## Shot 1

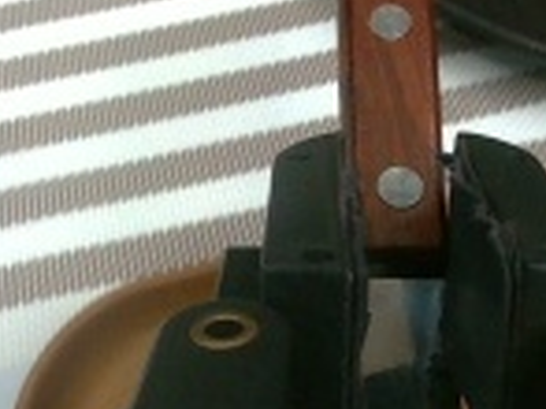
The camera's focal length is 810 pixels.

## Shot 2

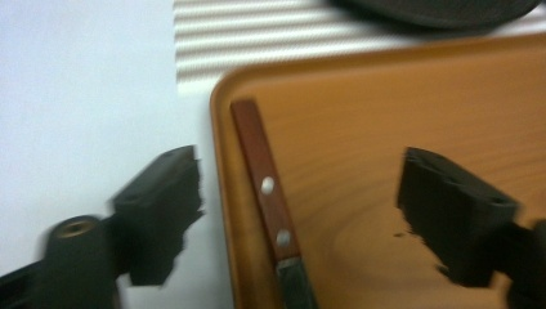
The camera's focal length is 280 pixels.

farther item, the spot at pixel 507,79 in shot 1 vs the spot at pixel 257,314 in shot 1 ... The spot at pixel 507,79 in shot 1.
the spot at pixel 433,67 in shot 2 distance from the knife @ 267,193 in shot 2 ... 0.161 meters.
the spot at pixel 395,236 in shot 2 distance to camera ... 0.138 meters.
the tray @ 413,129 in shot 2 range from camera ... 0.174 meters.
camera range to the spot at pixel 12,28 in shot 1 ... 0.242 meters.
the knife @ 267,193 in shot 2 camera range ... 0.139 meters.
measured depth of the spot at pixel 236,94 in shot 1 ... 0.222 meters.
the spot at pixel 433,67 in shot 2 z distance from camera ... 0.204 meters.
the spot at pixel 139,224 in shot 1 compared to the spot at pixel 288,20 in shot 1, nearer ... The spot at pixel 139,224 in shot 1.
